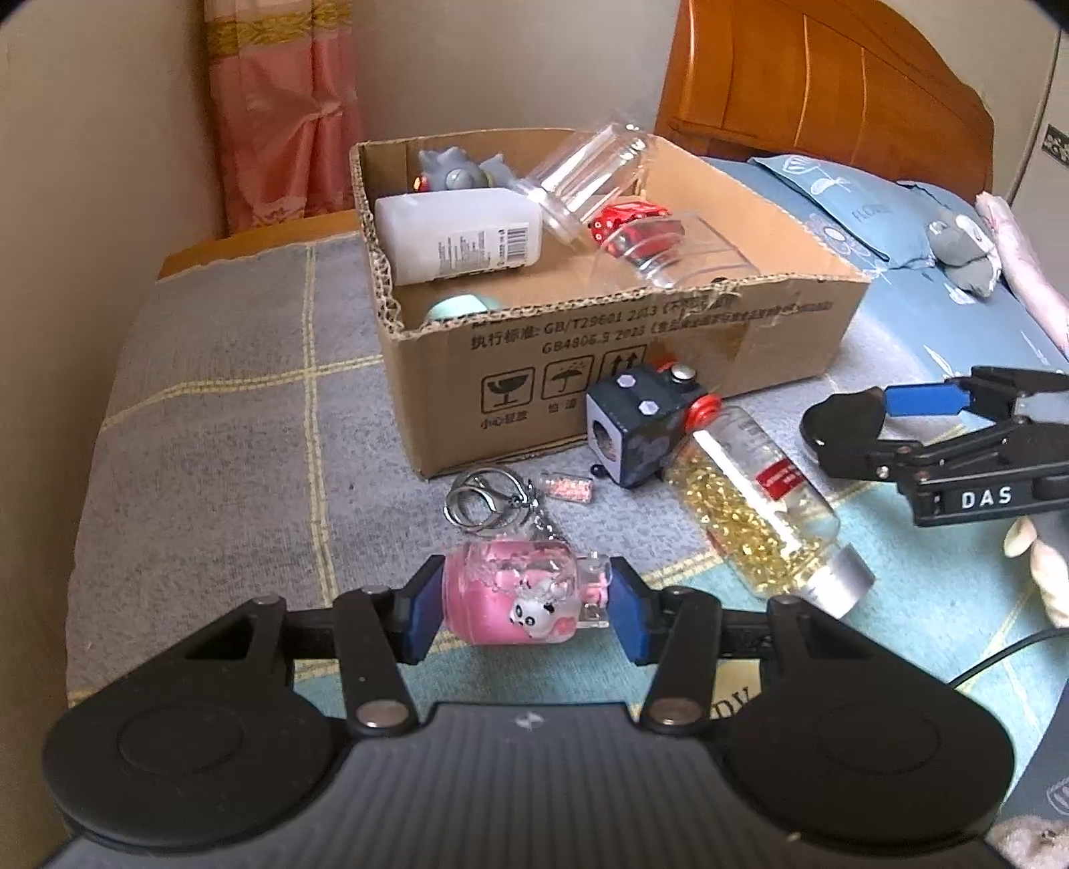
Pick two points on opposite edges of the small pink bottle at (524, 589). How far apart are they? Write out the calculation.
True span ≈ 2.9 cm
Edge pixels: (524, 540), (526, 644)
Span in pixels = √((526 - 524)² + (644 - 540)²) = 104 px
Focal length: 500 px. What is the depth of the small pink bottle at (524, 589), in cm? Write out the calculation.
Depth = focal length × true span / span in pixels = 500 × 2.9 / 104 = 13.9 cm
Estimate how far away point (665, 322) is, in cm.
18.4
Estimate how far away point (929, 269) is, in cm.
76.9
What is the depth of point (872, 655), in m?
0.07
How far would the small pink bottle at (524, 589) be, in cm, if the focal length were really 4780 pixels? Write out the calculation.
Depth = focal length × true span / span in pixels = 4780 × 2.9 / 104 = 133.3 cm
